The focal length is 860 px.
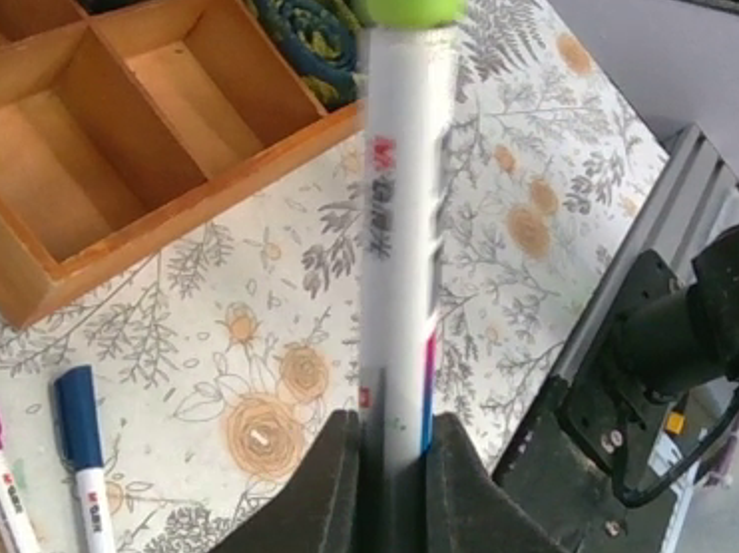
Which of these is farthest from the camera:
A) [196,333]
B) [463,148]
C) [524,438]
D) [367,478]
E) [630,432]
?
[463,148]

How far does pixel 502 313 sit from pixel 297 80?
192 mm

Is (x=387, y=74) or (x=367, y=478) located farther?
(x=367, y=478)

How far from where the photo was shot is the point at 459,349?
0.490 m

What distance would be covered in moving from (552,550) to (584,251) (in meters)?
0.542

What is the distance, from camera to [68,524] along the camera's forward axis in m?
0.325

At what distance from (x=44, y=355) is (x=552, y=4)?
1.911 ft

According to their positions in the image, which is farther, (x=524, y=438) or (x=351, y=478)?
(x=524, y=438)

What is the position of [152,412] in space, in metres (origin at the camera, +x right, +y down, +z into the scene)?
(-0.091, 0.058, 0.365)

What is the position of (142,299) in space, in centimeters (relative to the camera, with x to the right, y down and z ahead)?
(-10.0, 1.1, 38.4)

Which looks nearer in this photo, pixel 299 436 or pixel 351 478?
pixel 351 478

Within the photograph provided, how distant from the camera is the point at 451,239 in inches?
20.67

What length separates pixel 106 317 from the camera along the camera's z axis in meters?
0.371

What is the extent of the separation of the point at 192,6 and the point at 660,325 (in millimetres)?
336

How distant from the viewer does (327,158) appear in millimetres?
491

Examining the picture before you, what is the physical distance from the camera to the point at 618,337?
56.4 centimetres

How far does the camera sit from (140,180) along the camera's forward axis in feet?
1.290

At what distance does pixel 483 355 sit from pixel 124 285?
0.215 meters

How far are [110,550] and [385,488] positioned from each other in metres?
0.239

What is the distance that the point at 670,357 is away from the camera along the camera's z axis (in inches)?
21.02

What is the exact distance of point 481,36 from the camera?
2.103 ft

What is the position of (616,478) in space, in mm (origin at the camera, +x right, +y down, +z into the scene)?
(150, 123, 508)

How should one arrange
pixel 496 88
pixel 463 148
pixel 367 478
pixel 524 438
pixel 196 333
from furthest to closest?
pixel 496 88
pixel 463 148
pixel 524 438
pixel 196 333
pixel 367 478
